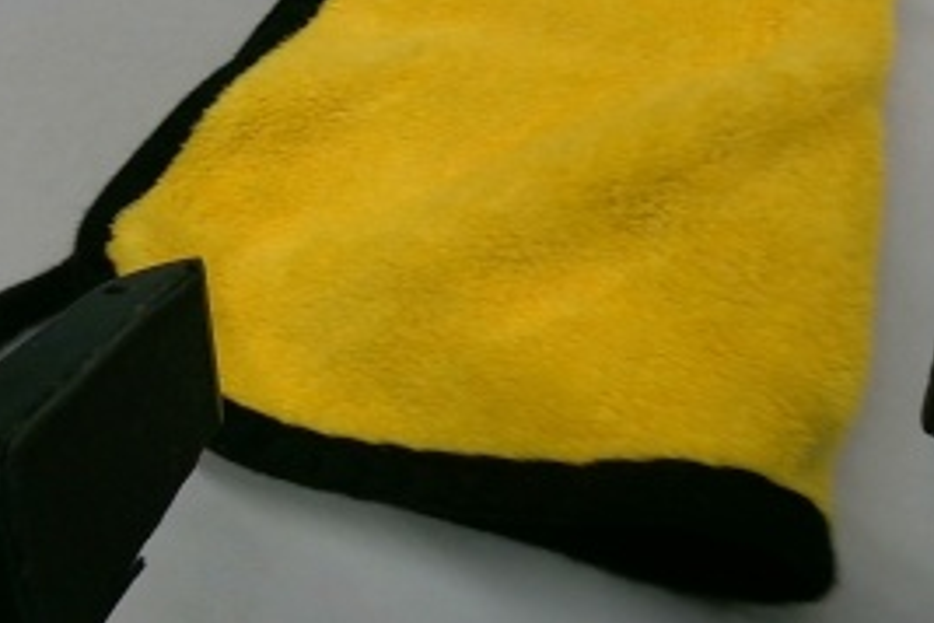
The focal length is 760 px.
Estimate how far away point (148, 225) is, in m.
0.160
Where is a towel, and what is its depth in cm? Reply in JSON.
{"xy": [512, 180], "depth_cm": 15.7}
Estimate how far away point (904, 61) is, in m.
0.188
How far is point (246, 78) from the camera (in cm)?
18.0
